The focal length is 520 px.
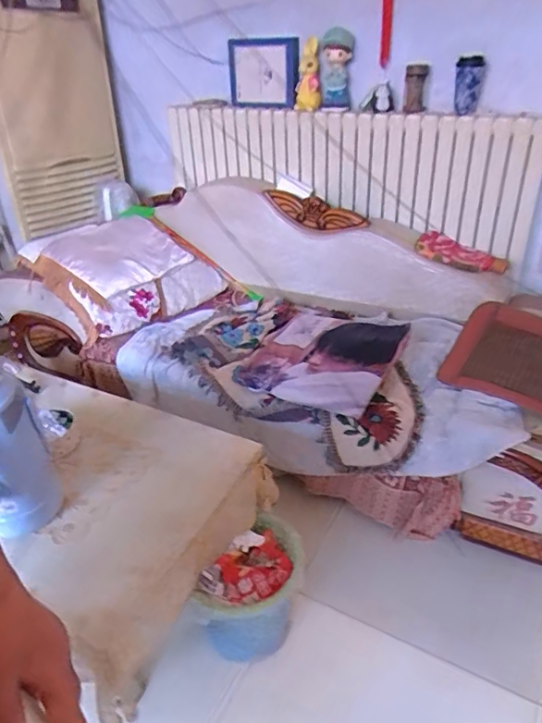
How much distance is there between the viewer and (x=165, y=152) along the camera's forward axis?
2.267 m

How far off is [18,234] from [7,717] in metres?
2.105

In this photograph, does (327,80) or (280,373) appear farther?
(327,80)

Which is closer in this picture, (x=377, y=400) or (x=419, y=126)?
(x=377, y=400)

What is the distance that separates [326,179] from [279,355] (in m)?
0.738

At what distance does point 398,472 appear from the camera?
140.6cm

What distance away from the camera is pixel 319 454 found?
58.73 inches

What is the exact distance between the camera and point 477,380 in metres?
1.490

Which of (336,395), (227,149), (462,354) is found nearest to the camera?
(336,395)

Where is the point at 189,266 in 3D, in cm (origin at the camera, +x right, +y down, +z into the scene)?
(-32.5, -37.7, 206.8)

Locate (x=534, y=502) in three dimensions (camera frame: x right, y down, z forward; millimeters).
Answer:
(652, 349, 1289)

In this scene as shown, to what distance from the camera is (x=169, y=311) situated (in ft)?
6.375

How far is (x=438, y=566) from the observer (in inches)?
56.06

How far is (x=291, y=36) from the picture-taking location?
173.0 centimetres

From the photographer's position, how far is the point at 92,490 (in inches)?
43.94

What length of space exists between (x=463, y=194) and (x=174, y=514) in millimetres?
1521

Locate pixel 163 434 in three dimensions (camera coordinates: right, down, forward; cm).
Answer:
(-26.7, 18.0, 128.9)

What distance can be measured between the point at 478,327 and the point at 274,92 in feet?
3.573

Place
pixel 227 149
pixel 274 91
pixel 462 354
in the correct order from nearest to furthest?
pixel 462 354, pixel 274 91, pixel 227 149

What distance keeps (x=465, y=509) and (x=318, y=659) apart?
1.766ft

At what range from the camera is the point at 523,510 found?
1.316 meters

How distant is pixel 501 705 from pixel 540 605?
280 mm

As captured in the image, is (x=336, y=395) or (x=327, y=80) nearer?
(x=336, y=395)
